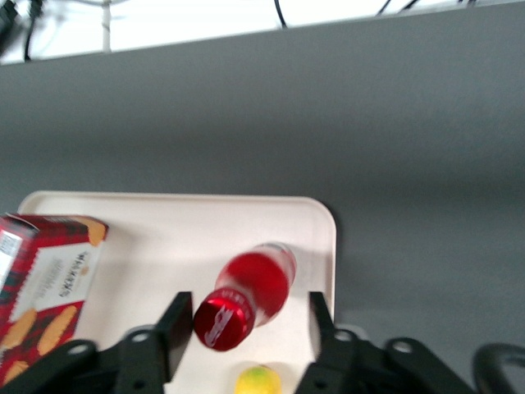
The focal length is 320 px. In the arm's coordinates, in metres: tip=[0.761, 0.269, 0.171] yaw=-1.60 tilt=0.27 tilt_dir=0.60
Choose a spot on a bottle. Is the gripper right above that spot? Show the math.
Bottle: pixel (256, 286)
Going straight down, the gripper lands at: (246, 306)
Error right in the picture ~ 0.001 m
Error up in the picture ~ 0.005 m
Picture right, in the arm's axes = (cos(yaw), sin(yaw)) = (cos(-1.60), sin(-1.60)) = (-0.029, -1.000)
Picture up, in the arm's axes = (-sin(yaw), cos(yaw)) = (1.000, -0.029)
Move = error right * picture right + error up * picture up = 0.001 * (-0.029, -1.000) + 0.005 * (1.000, -0.029) = (0.005, -0.001) m
Target = tip + move = (0.761, 0.269) + (0.005, -0.001) = (0.766, 0.268) m
Length of the move = sqrt(0.005**2 + (-0.001)**2) = 0.005 m
Lined up (within 0.02 m)? 0.005 < 0.02, so yes
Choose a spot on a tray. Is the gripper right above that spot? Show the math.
Tray: pixel (164, 238)
Going straight down, the gripper lands at: (246, 306)
Error right in the picture ~ -0.136 m
Error up in the picture ~ 0.027 m
Picture right, in the arm's axes = (cos(yaw), sin(yaw)) = (cos(-1.60), sin(-1.60)) = (-0.029, -1.000)
Picture up, in the arm's axes = (-sin(yaw), cos(yaw)) = (1.000, -0.029)
Move = error right * picture right + error up * picture up = -0.136 * (-0.029, -1.000) + 0.027 * (1.000, -0.029) = (0.031, 0.135) m
Target = tip + move = (0.761, 0.269) + (0.031, 0.135) = (0.792, 0.404) m
Length of the move = sqrt(0.031**2 + 0.135**2) = 0.139 m
Lined up (within 0.02 m)? 0.139 >= 0.02, so no
